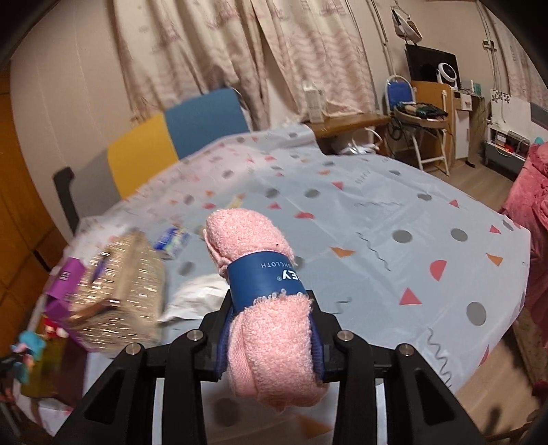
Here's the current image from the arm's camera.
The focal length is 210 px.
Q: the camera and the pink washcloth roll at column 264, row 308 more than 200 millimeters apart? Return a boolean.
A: false
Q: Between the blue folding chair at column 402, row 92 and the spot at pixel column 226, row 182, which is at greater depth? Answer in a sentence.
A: Of the blue folding chair at column 402, row 92 and the spot at pixel column 226, row 182, the one sitting further away is the blue folding chair at column 402, row 92.
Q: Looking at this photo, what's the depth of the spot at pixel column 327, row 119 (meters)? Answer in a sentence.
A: From where the picture was taken, the spot at pixel column 327, row 119 is about 1.000 meters away.
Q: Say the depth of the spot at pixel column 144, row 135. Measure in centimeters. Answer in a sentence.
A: The spot at pixel column 144, row 135 is at a depth of 84.6 centimeters.
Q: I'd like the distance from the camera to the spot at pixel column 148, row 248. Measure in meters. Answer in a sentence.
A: In this image, the depth of the spot at pixel column 148, row 248 is roughly 0.307 meters.
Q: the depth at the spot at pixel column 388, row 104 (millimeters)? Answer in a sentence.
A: The spot at pixel column 388, row 104 sits 1249 millimeters from the camera.
